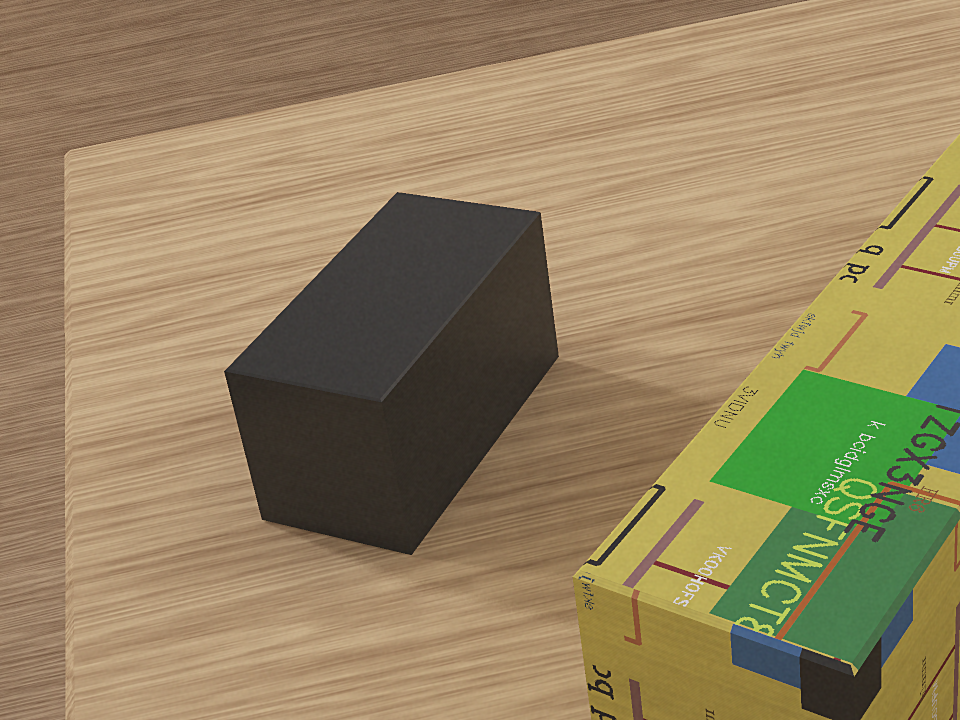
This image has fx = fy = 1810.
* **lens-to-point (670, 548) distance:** 22.7 centimetres
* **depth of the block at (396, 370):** 29.5 centimetres
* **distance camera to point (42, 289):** 228.0 centimetres
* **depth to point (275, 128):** 44.6 centimetres
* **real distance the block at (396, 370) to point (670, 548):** 8.0 centimetres
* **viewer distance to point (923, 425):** 24.1 centimetres
